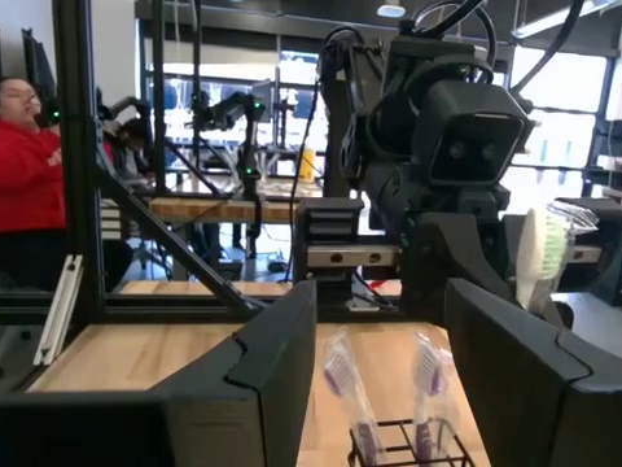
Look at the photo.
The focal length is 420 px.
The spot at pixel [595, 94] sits 4.29 m from the camera.
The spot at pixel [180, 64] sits 3.43 m from the camera.
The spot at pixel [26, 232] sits 1.79 m from the camera.
